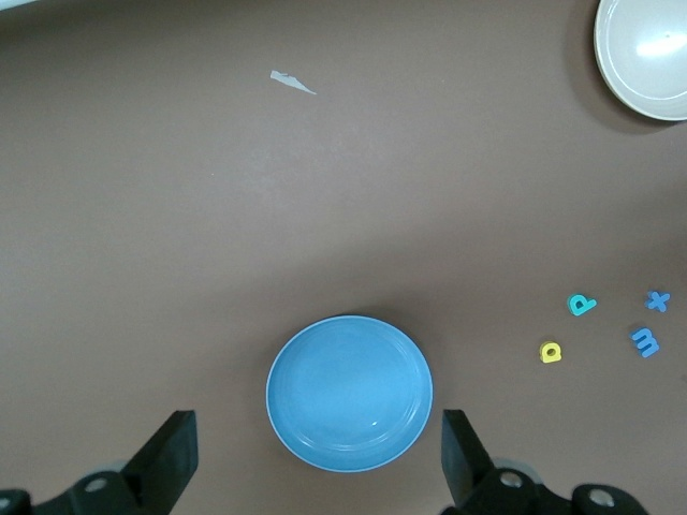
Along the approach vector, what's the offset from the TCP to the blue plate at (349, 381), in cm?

33.6

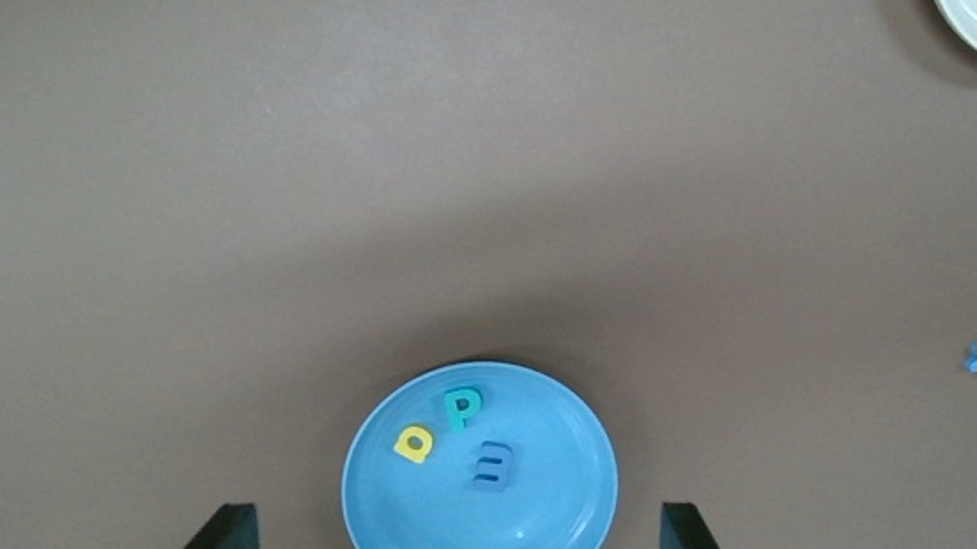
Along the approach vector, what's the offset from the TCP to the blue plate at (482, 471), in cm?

33.2

